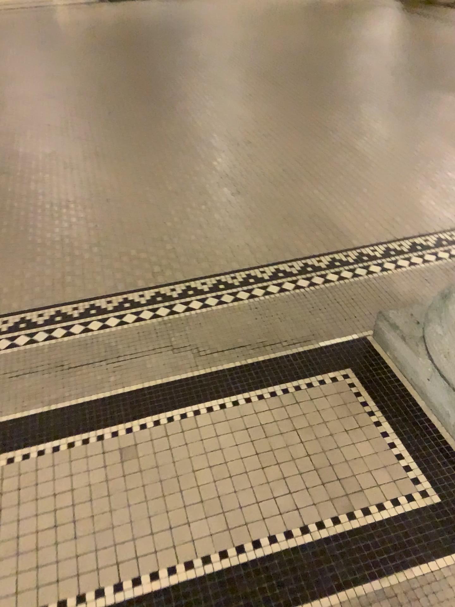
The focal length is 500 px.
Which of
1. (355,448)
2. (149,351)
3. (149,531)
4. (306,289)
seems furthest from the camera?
(306,289)

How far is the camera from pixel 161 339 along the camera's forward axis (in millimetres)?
1737

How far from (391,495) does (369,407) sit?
0.90 feet

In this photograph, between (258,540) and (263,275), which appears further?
(263,275)

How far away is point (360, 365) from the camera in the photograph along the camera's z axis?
63.5 inches

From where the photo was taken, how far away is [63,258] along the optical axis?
218 cm

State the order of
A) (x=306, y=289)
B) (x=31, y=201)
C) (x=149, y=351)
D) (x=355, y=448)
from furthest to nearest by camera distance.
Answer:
(x=31, y=201)
(x=306, y=289)
(x=149, y=351)
(x=355, y=448)

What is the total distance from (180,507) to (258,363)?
55 cm

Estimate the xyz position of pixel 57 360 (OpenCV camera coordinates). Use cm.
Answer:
(-57, 21, 168)

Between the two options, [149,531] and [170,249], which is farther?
[170,249]

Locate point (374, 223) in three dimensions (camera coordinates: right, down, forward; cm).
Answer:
(70, -35, 237)

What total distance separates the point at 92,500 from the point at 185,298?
83 centimetres

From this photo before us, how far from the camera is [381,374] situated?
1.58 metres

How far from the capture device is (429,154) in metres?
3.04

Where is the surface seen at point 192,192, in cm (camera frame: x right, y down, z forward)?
(-18, -55, 262)

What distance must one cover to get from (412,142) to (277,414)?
2339mm

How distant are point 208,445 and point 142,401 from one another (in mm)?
262

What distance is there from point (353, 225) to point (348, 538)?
4.92 ft

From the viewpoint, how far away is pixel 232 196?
8.40 ft

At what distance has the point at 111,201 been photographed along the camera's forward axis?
258 cm

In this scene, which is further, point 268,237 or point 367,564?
point 268,237

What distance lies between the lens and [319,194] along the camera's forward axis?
257cm

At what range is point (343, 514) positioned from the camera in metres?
1.21
